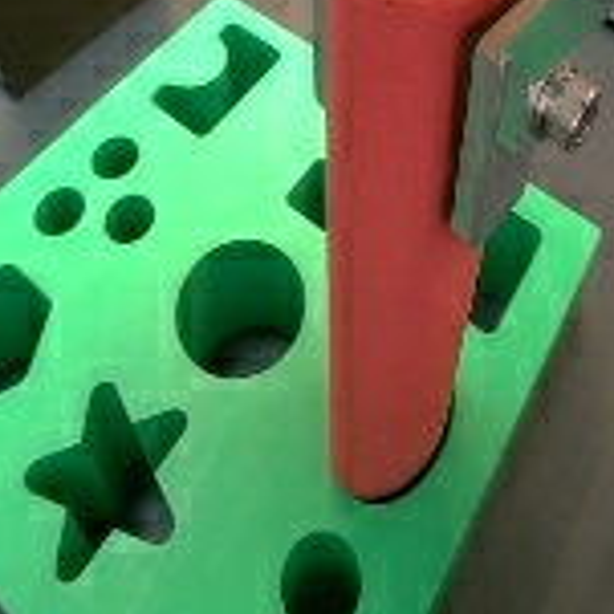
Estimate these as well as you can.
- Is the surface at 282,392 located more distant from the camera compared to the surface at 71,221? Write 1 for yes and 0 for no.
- 0
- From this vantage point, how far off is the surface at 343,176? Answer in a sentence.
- From where the picture was taken, the surface at 343,176 is about 13.8 cm away.
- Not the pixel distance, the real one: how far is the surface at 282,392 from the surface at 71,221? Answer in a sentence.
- The surface at 71,221 lies at a distance from the surface at 282,392 of about 13.2 cm.
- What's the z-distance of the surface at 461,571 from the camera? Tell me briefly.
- The depth at the surface at 461,571 is 26.2 cm.
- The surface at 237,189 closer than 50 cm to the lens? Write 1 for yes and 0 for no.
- 1
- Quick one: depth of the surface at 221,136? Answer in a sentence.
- Seen from the camera, the surface at 221,136 lies at a depth of 31.2 cm.
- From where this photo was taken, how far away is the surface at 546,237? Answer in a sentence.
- The image puts the surface at 546,237 at a depth of 27.5 cm.
